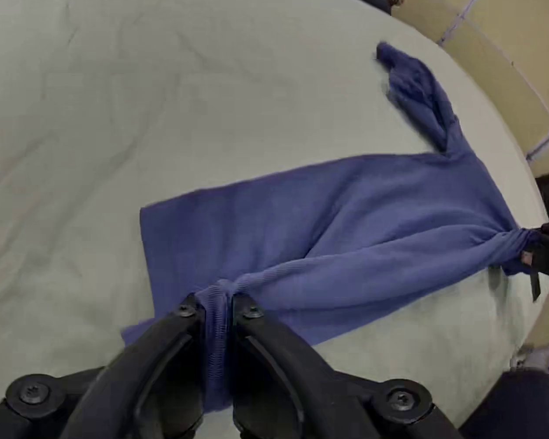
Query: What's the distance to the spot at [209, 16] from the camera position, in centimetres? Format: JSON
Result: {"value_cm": 27.0}
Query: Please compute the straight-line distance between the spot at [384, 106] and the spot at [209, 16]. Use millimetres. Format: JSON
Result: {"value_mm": 285}
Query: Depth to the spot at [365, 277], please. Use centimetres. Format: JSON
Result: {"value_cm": 16.7}
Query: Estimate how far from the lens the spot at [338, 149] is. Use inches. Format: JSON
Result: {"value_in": 9.3}
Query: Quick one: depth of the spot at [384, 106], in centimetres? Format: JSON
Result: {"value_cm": 31.1}
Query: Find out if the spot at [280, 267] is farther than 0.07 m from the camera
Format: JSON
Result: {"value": true}
